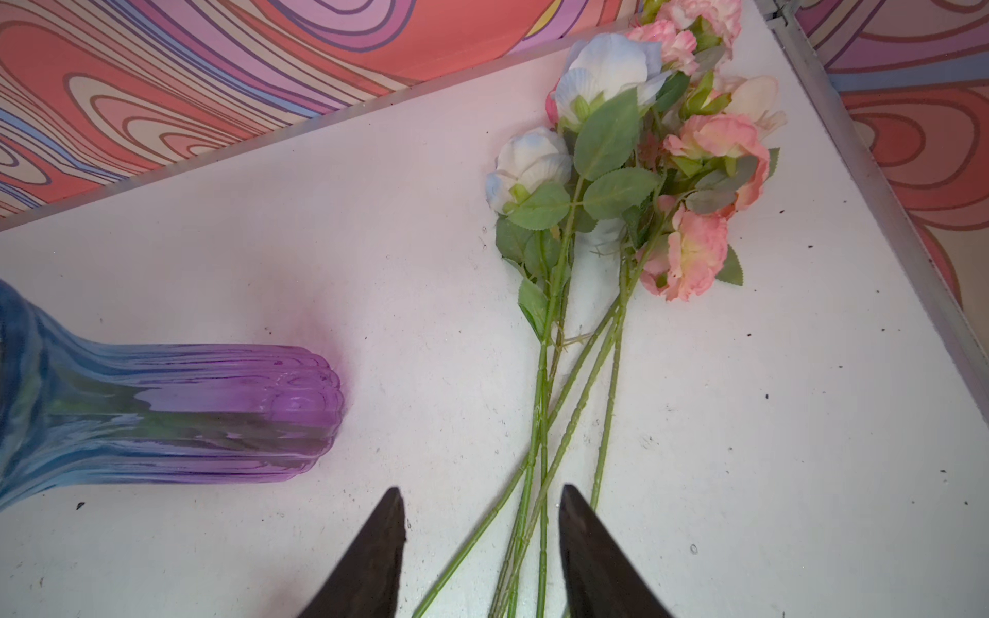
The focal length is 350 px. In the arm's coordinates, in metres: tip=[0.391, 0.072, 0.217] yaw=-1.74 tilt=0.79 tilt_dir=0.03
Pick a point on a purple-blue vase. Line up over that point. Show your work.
Purple-blue vase: pixel (108, 413)
Spot straight below the gripper: (518, 449)
Offset right in the image: about -0.173 m
Offset up in the image: about 0.024 m
Image right, in the arm's axes = (cos(yaw), sin(yaw)) = (cos(-1.74), sin(-1.74)) = (-0.168, -0.986)
Image up, in the arm's axes = (-sin(yaw), cos(yaw)) = (0.986, -0.168)
Move = offset right * image right + offset up * image up = -0.173 * (-0.168, -0.986) + 0.024 * (0.986, -0.168) = (0.053, 0.167) m
New position = tip + move = (0.391, 0.072) + (0.053, 0.167) = (0.444, 0.239) m
Distance to move = sqrt(0.053^2 + 0.167^2) = 0.175 m
Lined up before the move (within 0.02 m)? 0.175 >= 0.02, so no
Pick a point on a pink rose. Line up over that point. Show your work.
Pink rose: pixel (692, 260)
Spot straight below the gripper: (518, 449)
Offset right in the image: about 0.133 m
Offset up in the image: about 0.123 m
Image right, in the arm's axes = (cos(yaw), sin(yaw)) = (cos(-1.74), sin(-1.74)) = (-0.168, -0.986)
Image up, in the arm's axes = (-sin(yaw), cos(yaw)) = (0.986, -0.168)
Move = offset right * image right + offset up * image up = 0.133 * (-0.168, -0.986) + 0.123 * (0.986, -0.168) = (0.099, -0.152) m
New position = tip + move = (0.391, 0.072) + (0.099, -0.152) = (0.490, -0.080) m
Distance to move = sqrt(0.099^2 + (-0.152)^2) = 0.181 m
Lined up before the move (within 0.02 m)? 0.181 >= 0.02, so no
